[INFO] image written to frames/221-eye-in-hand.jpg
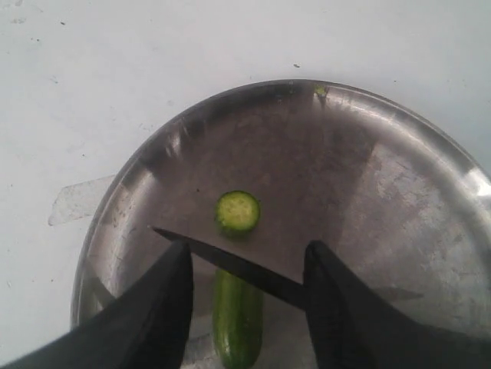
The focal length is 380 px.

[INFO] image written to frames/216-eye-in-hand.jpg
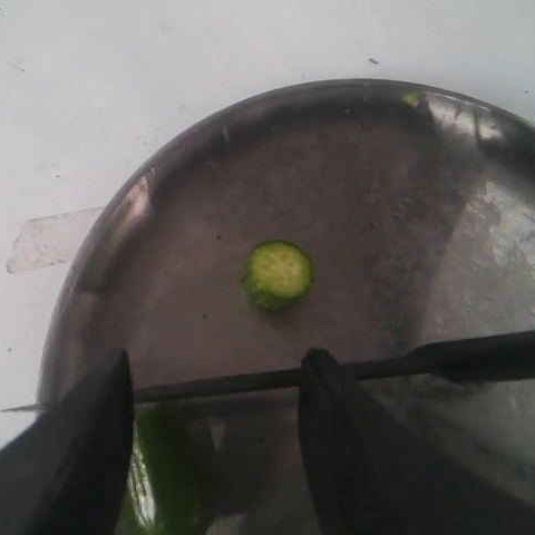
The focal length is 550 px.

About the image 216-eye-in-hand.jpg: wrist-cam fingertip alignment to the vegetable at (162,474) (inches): left: 0.7, down: 2.1
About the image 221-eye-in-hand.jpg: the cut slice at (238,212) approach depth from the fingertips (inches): 3.2
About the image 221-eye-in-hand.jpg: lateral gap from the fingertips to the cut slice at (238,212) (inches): left: 0.2
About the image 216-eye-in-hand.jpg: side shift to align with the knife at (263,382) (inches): right: 0.7
